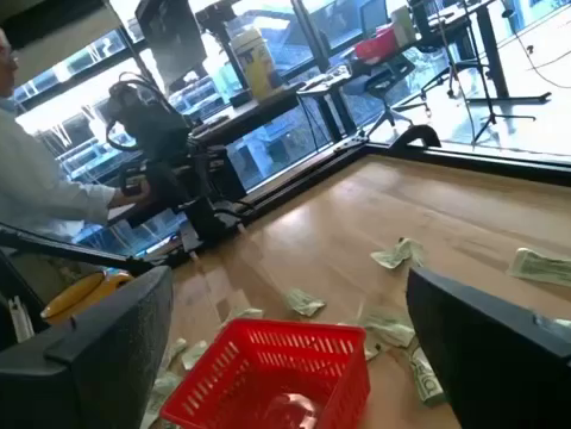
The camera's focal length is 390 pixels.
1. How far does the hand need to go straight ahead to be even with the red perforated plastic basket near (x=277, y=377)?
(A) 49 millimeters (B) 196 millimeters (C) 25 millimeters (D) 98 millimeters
(B)
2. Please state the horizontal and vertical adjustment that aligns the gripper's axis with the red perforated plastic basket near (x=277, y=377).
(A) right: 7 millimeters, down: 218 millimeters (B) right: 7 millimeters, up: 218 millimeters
(A)
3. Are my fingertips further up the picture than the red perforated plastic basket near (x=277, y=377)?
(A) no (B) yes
(B)
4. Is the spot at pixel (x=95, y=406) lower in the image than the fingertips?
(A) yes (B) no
(A)
